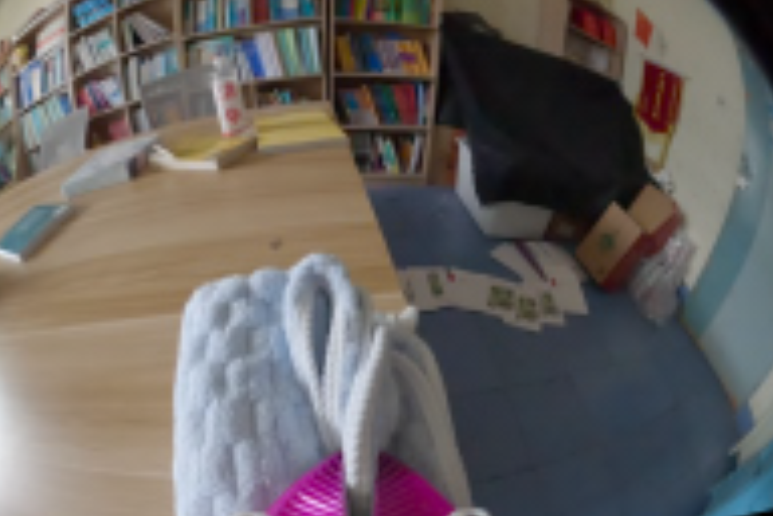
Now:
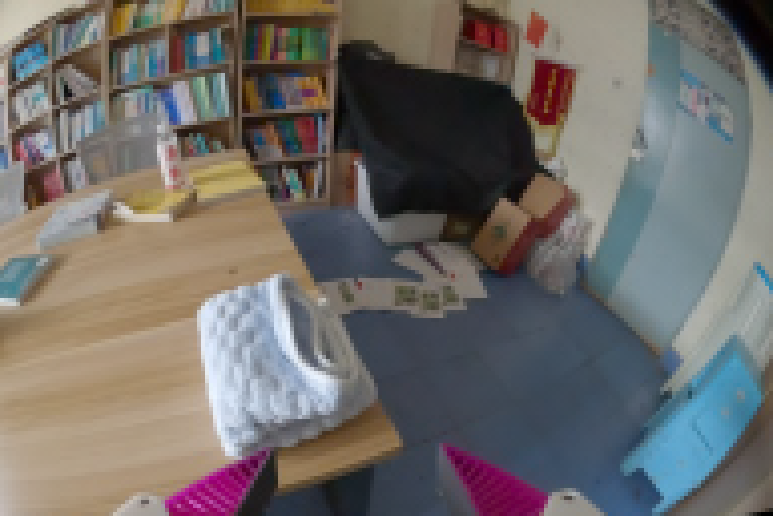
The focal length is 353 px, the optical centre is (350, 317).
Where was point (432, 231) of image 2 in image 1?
[536, 228]
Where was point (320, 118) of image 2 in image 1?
[420, 87]
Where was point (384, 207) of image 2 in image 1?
[486, 194]
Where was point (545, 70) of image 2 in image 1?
[654, 73]
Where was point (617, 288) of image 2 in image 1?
[711, 327]
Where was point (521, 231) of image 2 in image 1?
[630, 244]
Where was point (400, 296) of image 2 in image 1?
[495, 297]
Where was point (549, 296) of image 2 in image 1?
[647, 324]
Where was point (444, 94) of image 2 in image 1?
[555, 80]
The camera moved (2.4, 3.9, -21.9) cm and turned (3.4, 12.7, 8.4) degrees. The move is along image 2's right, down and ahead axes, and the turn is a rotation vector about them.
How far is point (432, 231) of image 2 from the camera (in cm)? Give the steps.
In image 1: (536, 228)
Lens distortion: too large to triangulate
Depth by eye ≈ 207.5 cm
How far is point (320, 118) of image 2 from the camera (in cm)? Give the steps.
In image 1: (420, 87)
Lens distortion: too large to triangulate
Depth by eye ≈ 205.6 cm
